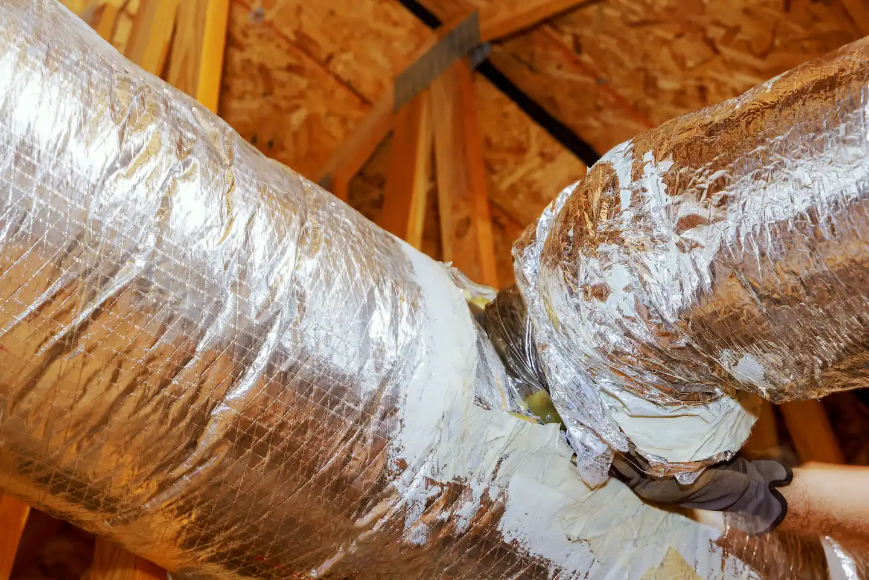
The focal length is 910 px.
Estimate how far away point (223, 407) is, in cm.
93.1
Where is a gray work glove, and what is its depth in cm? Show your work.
Pixel: (716, 489)
Opposite edges: (610, 474), (784, 498)
Apparent span = √((784 − 610)² + (498 − 474)²) = 176 px
True span ≈ 21.4 cm
Distance = focal length × true span / apparent span = 910 × 21.4 / 176 = 110.6 cm
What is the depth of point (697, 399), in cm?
102.1
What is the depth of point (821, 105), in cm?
88.7
